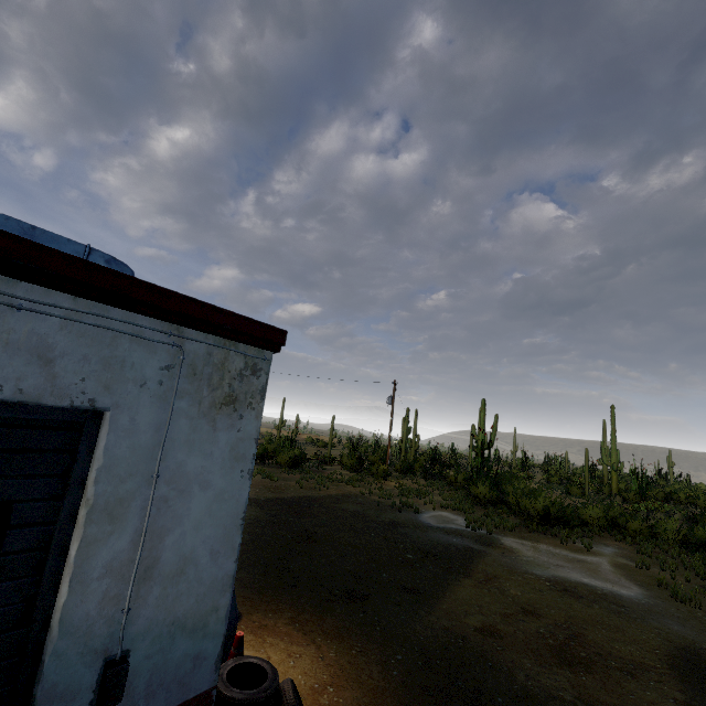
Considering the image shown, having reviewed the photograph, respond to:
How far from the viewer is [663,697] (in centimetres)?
561

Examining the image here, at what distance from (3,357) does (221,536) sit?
2.25 metres

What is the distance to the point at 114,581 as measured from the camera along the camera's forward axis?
269cm

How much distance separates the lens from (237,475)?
138 inches

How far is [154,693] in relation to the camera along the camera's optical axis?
2871 millimetres

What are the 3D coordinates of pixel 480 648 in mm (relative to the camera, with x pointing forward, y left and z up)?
(6469, -2335, -5407)

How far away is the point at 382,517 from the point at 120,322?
49.3 ft

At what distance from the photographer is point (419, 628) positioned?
266 inches

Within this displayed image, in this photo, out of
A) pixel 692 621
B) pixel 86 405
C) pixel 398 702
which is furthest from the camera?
pixel 692 621

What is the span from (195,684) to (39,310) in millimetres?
3382

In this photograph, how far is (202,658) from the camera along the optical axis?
3.17 m

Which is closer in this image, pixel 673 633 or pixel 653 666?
pixel 653 666

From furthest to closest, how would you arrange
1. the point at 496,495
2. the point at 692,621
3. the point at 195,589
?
the point at 496,495
the point at 692,621
the point at 195,589

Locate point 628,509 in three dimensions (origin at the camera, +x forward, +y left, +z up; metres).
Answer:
(28.98, -22.60, -12.82)

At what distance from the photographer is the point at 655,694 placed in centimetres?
567

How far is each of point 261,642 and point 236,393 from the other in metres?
4.57

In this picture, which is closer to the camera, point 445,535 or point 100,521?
point 100,521

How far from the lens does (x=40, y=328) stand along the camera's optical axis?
95.0 inches

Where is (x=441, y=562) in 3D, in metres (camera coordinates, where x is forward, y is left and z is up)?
(10.88, -2.74, -6.44)

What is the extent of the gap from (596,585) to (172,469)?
13.2 meters

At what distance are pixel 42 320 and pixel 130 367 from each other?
2.08 ft

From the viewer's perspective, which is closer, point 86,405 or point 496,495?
point 86,405

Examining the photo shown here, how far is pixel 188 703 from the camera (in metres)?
3.06
